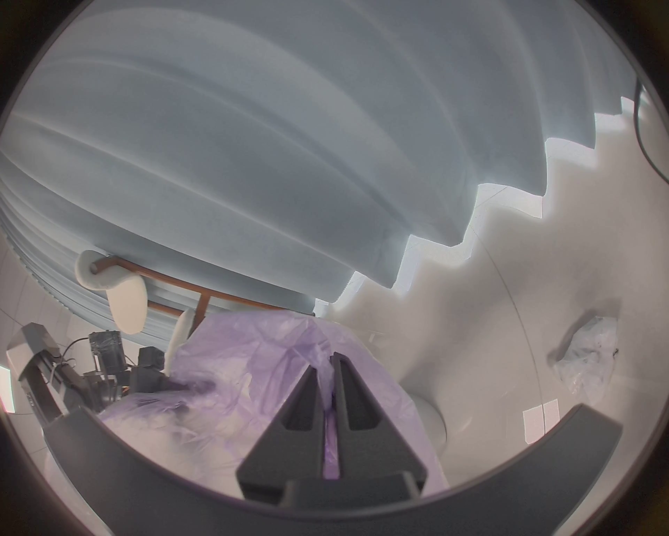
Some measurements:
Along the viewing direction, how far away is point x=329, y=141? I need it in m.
0.208
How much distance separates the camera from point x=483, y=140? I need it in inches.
8.3
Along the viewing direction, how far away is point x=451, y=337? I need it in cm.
30.4
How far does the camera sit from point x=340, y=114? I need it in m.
0.146
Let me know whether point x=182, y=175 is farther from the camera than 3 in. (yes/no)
yes
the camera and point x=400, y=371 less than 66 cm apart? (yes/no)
yes
